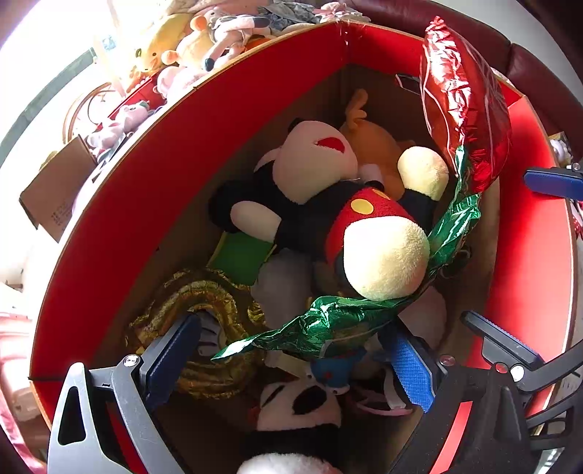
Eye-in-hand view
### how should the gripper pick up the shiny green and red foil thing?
pinch it gently so it doesn't tear

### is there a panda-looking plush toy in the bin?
yes, there's a black and white one near the bottom of the picture.

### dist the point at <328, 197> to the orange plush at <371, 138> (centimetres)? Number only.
14.2

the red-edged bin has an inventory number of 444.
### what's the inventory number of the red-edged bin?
it's 444

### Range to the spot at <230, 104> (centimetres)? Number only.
14.3

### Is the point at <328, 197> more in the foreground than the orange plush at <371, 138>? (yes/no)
Yes

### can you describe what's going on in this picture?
a gripper is reaching over a red-edged bin with a brown inside, and there's a pile of plush toys in it along with some shiny foil items. more soft toys are heaped up outside the bin in the background.

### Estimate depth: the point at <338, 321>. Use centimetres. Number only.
7.5

